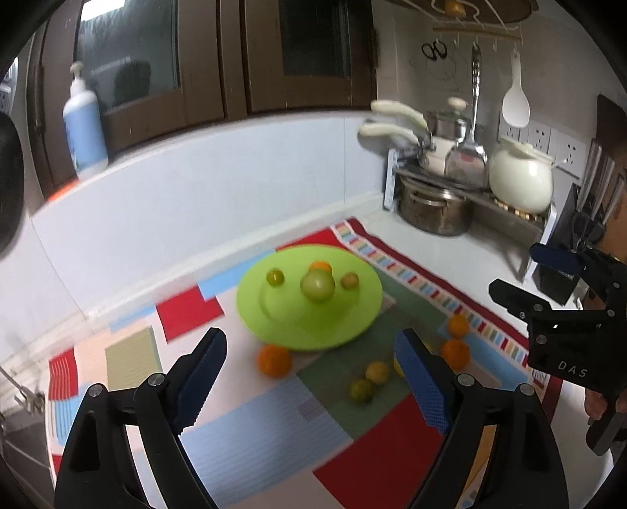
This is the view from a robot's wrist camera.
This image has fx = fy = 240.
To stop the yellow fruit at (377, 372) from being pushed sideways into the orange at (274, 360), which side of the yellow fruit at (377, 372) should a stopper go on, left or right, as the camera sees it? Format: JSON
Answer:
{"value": "left"}
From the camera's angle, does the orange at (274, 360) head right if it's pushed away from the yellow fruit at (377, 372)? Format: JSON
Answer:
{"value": "no"}
